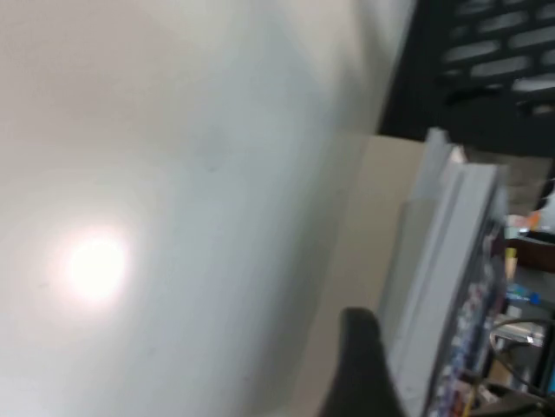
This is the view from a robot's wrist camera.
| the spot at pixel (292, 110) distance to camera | 20.5 cm |
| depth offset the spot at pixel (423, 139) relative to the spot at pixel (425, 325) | 7.1 cm |
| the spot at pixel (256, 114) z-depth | 18.0 cm |
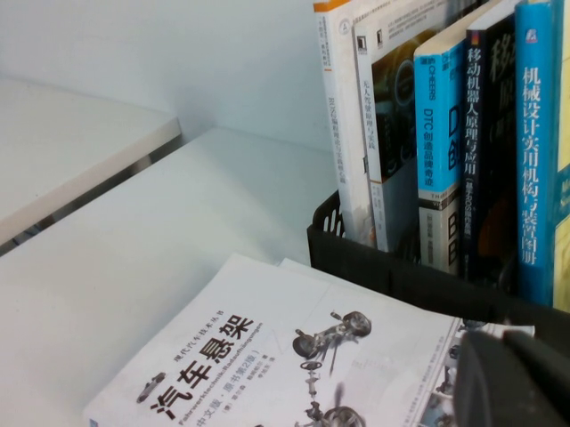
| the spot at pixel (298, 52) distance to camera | 70.8 cm |
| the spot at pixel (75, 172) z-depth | 82.5 cm |
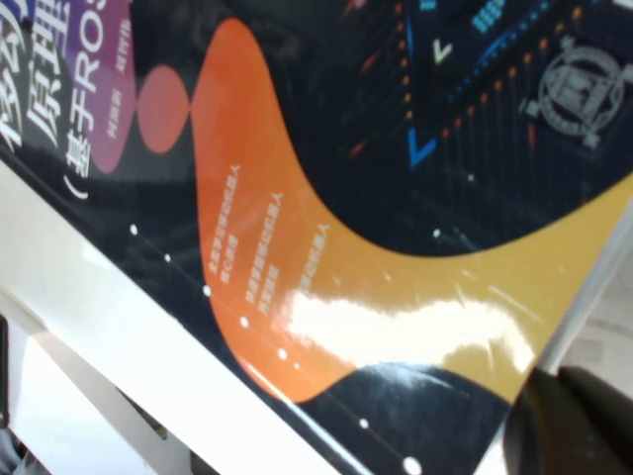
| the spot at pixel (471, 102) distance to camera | 10.5 cm |
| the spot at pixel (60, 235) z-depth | 35.9 cm |
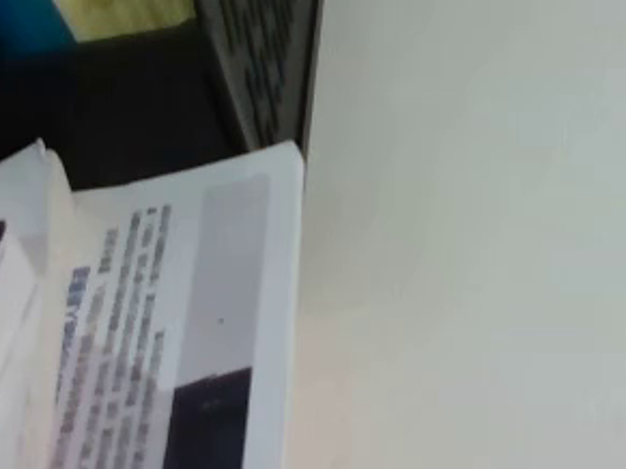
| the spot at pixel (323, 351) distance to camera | 37.1 cm |
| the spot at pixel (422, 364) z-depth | 35.7 cm |
